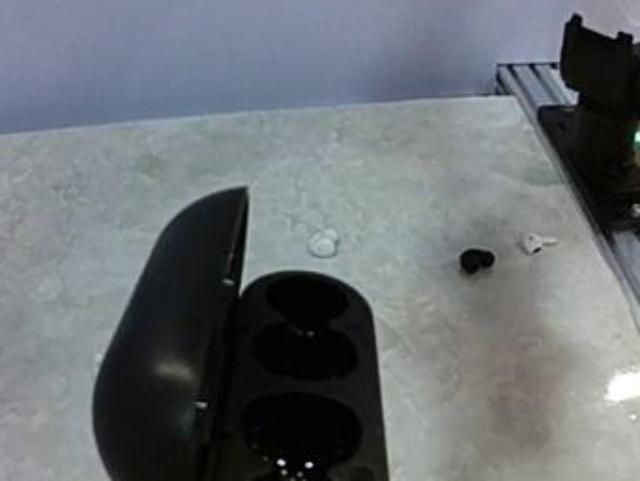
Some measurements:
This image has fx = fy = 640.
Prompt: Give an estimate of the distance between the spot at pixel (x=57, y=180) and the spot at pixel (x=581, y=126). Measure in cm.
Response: It's about 52 cm.

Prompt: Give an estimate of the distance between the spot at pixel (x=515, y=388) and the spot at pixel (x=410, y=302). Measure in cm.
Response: It's about 10 cm.

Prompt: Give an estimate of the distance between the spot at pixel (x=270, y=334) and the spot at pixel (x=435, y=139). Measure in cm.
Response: It's about 56 cm.

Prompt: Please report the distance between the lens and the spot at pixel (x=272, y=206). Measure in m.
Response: The spot at pixel (x=272, y=206) sits about 0.56 m away.

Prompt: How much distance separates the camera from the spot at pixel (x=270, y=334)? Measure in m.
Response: I'd say 0.10 m.

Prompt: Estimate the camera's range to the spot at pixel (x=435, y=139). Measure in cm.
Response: 63 cm.

